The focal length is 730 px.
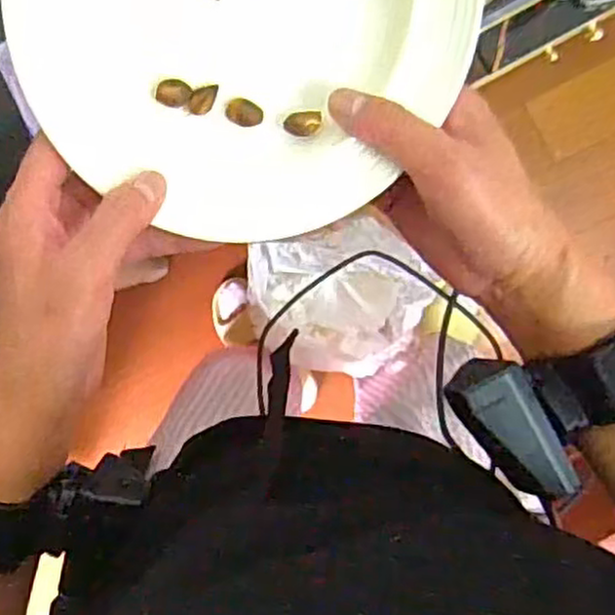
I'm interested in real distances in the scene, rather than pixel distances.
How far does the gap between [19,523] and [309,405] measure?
3.531ft

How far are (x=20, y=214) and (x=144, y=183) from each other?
5.4 cm

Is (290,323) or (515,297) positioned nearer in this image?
(515,297)

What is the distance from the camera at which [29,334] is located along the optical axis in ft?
0.93

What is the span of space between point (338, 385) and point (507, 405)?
1059 mm

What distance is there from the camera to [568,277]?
34.3 cm

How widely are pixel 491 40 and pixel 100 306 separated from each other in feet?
1.88

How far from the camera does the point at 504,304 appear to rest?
0.36 meters

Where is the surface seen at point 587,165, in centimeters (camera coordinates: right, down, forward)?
(48.1, -25.3, 137.0)

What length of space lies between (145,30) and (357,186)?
0.12 meters

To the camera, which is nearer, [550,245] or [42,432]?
[42,432]

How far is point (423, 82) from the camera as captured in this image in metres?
0.34

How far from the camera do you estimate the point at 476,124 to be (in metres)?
0.34

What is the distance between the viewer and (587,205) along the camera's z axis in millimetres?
1397

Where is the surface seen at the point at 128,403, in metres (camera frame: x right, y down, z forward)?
(-0.341, 0.180, 1.344)

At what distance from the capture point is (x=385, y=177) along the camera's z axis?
1.136ft

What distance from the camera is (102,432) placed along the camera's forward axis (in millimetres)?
1331

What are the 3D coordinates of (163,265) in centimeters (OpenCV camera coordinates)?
(-27.3, -7.9, 133.7)

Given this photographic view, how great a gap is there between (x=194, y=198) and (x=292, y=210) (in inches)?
1.83

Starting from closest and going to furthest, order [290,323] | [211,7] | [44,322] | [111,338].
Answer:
1. [44,322]
2. [211,7]
3. [290,323]
4. [111,338]

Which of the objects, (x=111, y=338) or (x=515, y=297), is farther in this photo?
(x=111, y=338)

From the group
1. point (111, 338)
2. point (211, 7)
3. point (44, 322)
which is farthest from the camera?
point (111, 338)

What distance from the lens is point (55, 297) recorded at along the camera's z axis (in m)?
0.28
